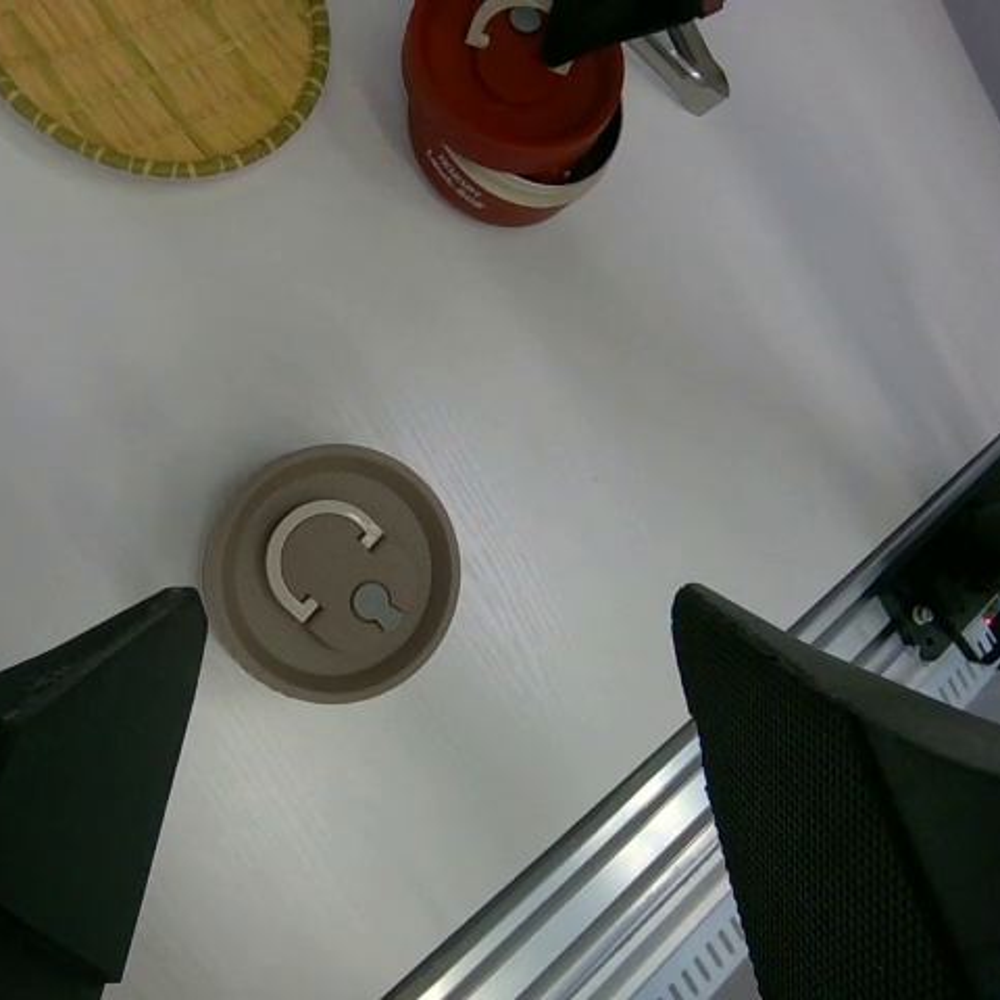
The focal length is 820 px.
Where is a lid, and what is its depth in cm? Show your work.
Location: (334, 557)
Opposite edges: (247, 670), (419, 480)
Size in pixels = √((419 - 247)² + (670 - 480)²) = 256 px
Real size ≈ 11.3 cm
Depth = focal length · real size / size in pixels = 820 · 11.3 / 256 = 36.2 cm
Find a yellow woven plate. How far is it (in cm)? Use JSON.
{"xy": [161, 88], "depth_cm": 40.6}
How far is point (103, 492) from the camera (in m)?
0.387
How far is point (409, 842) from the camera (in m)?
0.424
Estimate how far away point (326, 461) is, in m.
0.362
